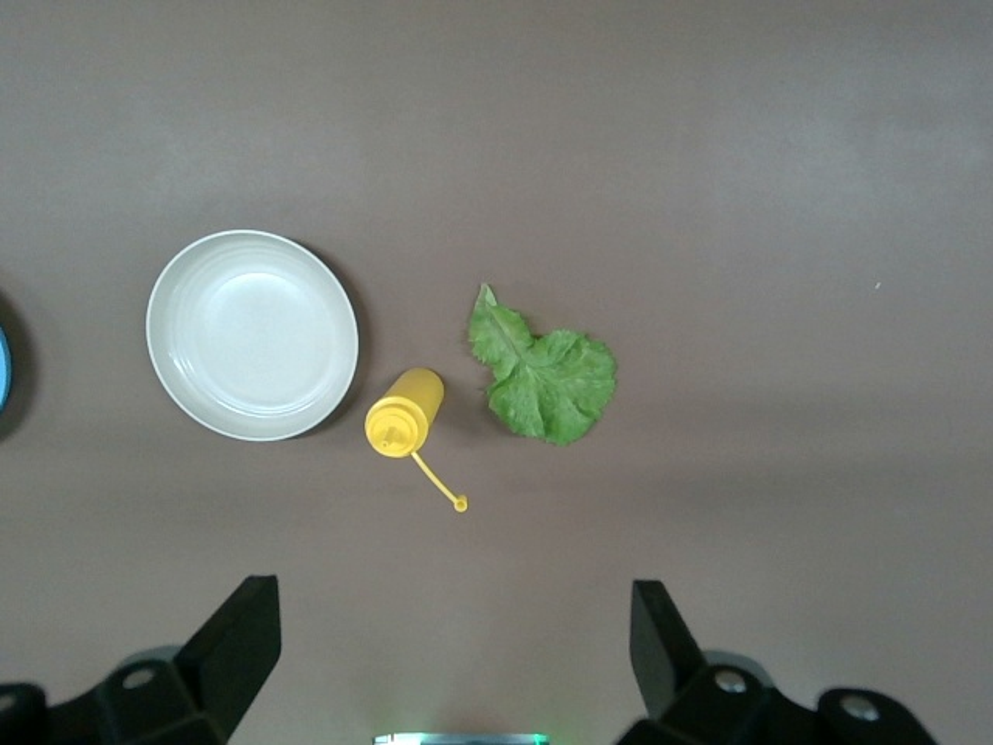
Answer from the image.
[request] From this photo, how wide is the beige plate at [250, 334]?
[reply] About 0.197 metres.
[request] What is the Euclidean distance between the yellow squeeze bottle at [402, 416] and the ruffled green lettuce leaf at [545, 377]?
[reply] About 0.176 metres, straight-line.
